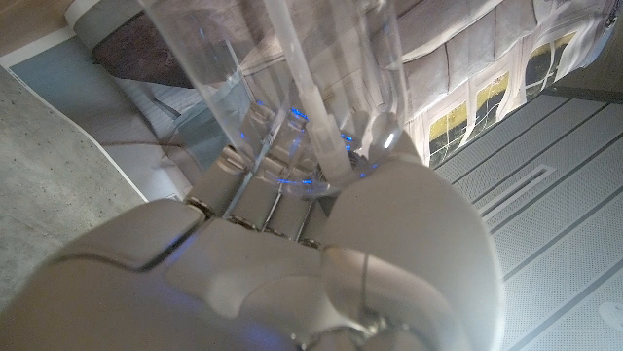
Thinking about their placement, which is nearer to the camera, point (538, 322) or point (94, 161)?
point (94, 161)

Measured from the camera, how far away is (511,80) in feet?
2.565

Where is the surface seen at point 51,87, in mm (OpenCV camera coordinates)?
(-508, -171, 429)

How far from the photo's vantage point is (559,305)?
964 millimetres

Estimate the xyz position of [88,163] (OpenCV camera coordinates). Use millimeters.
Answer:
(-603, -44, 594)

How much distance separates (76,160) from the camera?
0.563m

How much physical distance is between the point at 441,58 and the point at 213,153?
2.245 feet

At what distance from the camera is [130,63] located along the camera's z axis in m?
0.425

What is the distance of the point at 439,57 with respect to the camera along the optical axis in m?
0.621

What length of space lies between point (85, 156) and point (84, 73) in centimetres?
25.8

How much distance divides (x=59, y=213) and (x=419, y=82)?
0.923 metres

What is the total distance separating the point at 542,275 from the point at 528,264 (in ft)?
0.203

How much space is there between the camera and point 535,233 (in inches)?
46.36

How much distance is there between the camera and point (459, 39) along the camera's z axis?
2.056 ft

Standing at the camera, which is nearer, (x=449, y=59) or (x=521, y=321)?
(x=449, y=59)

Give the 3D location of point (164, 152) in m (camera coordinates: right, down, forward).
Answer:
(-0.377, -0.068, 0.568)

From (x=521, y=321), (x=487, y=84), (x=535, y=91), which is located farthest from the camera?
(x=521, y=321)

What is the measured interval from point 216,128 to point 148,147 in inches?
7.00

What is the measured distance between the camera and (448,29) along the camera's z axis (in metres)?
0.600

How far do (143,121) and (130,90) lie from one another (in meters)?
0.076

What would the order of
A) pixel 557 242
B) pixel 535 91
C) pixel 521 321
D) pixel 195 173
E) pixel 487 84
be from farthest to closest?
1. pixel 557 242
2. pixel 521 321
3. pixel 535 91
4. pixel 487 84
5. pixel 195 173

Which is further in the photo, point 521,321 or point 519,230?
point 519,230

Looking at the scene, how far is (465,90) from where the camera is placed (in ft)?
2.344
